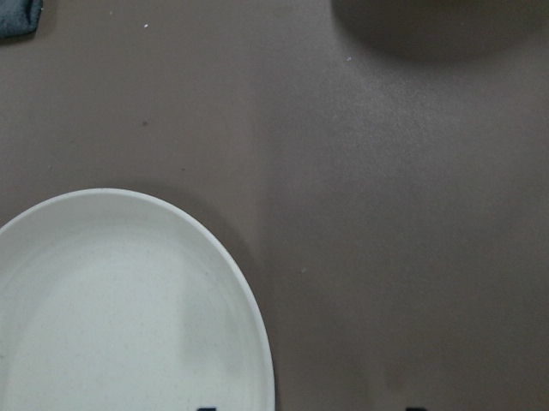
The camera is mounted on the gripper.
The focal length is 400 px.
Question: what depth is the spot at pixel (191, 53) at
Use mm. Return JSON.
Answer: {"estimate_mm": 257}

Question: Estimate depth: the spot at pixel (123, 180). Use mm. Return JSON.
Answer: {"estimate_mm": 246}

Question: Estimate how far from the lens the spot at pixel (537, 293) is. Use mm. Return JSON.
Answer: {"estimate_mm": 176}

Question: Give me the range from the camera to the spot at pixel (283, 157). Use mm. Return JSON.
Answer: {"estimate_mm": 222}

Question: what's the real distance the spot at pixel (123, 180) to the spot at pixel (283, 157)
Use mm. Return JSON.
Answer: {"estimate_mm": 103}

Question: Say how far the spot at pixel (537, 293) is from the spot at pixel (334, 110). Use mm. Return JSON.
Answer: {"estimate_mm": 133}

Question: How far apart are the spot at pixel (191, 53) and the spot at pixel (520, 155) in real space, point to point? Use mm. Return JSON.
Answer: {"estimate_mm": 199}

Question: Is the spot at pixel (299, 317) less than 440 millimeters from the camera? Return JSON.
Answer: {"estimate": true}

